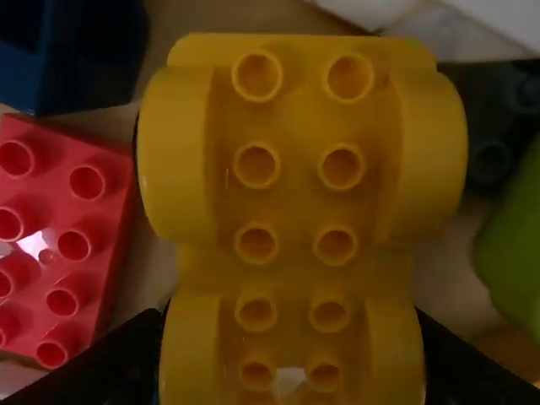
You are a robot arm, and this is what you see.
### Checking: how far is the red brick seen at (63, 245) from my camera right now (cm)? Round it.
The red brick seen at (63, 245) sits about 8 centimetres away.

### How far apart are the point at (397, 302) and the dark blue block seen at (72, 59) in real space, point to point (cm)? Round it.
8 centimetres

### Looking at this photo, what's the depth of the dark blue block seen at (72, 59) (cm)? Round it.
6 centimetres, roughly.

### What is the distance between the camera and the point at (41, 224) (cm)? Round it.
Estimated at 8 centimetres.

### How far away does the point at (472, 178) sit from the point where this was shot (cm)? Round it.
Around 7 centimetres.

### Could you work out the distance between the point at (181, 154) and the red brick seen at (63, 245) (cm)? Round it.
About 5 centimetres apart.

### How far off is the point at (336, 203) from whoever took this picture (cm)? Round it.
Its depth is about 6 centimetres.

